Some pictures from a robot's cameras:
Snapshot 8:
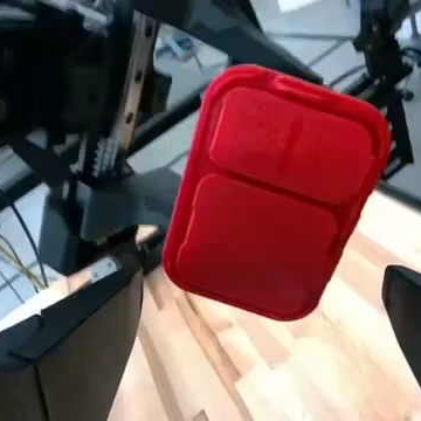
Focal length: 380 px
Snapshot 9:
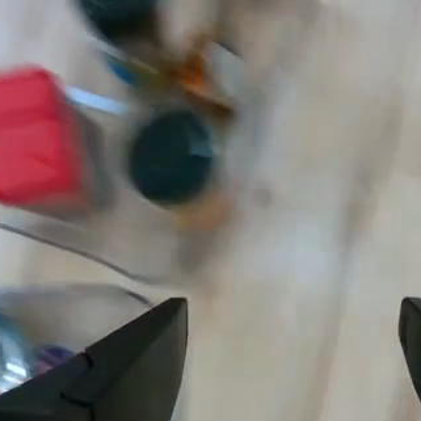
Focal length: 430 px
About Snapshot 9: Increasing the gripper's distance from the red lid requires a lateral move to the right.
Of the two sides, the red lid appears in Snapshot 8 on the right.
